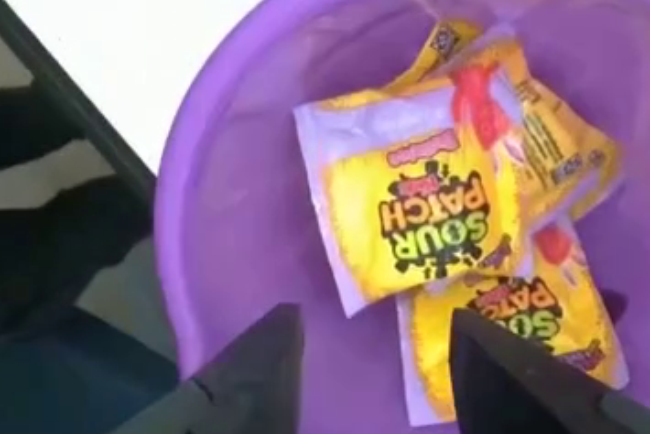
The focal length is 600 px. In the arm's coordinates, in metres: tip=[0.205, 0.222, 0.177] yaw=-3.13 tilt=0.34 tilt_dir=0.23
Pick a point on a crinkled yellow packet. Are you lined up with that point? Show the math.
Crinkled yellow packet: pixel (414, 187)
Spot straight below the gripper: (455, 164)
Error right in the picture ≈ -0.012 m
Error up in the picture ≈ -0.007 m
Picture right, in the arm's axes = (cos(yaw), sin(yaw)) = (cos(-3.13), sin(-3.13)) = (-1.000, -0.012)
Picture up, in the arm's axes = (-sin(yaw), cos(yaw)) = (0.012, -1.000)
Move = error right × picture right + error up × picture up = -0.012 × (-1.000, -0.012) + (-0.007) × (0.012, -1.000) = (0.012, 0.007) m
New position = tip + move = (0.205, 0.222) + (0.012, 0.007) = (0.217, 0.229) m
Distance to move = √(0.012² + 0.007²) = 0.014 m
Lined up (within 0.02 m)? 0.014 < 0.02, so yes
